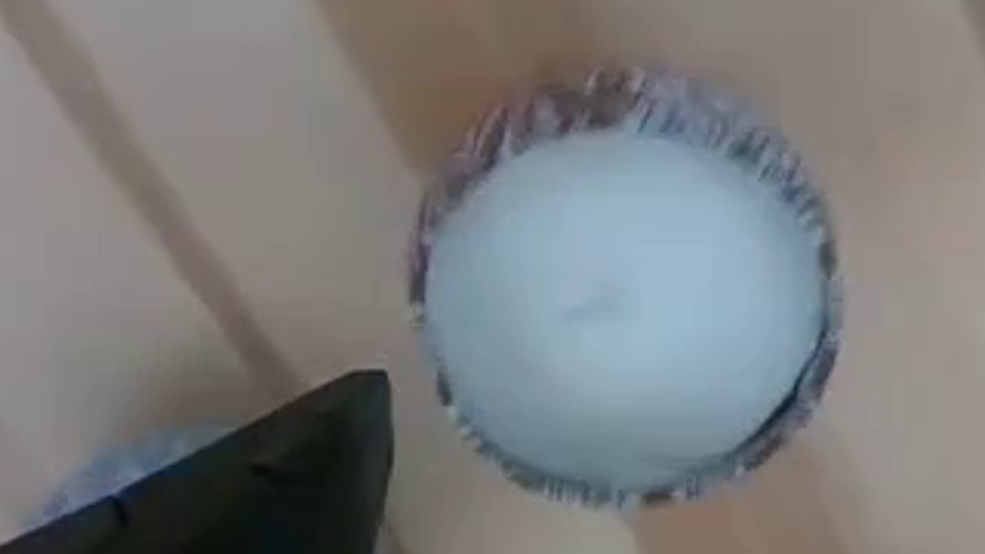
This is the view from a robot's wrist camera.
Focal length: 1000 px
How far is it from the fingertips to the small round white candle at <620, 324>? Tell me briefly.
Around 3 centimetres, I'd say.

